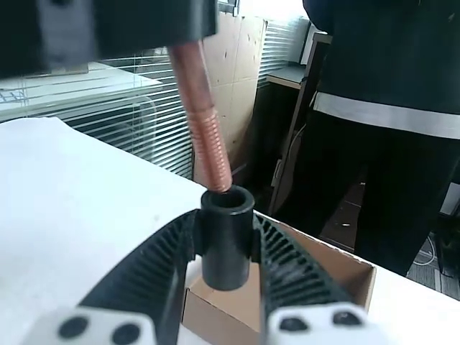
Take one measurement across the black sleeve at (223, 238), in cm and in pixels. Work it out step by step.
True size ≈ 2.0 cm
Endpoints: (202, 238), (253, 238)
Size in pixels = 253 - 202 = 51 px
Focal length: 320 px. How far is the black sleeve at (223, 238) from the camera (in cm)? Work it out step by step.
Distance from the camera = focal length × true size / size in pixels = 320 × 2.0 / 51 = 12.5 cm
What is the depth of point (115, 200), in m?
0.47
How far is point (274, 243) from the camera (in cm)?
11.0
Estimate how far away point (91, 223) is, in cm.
41.7
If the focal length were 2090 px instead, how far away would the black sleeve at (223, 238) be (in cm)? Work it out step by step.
Distance from the camera = focal length × true size / size in pixels = 2090 × 2.0 / 51 = 82.0 cm
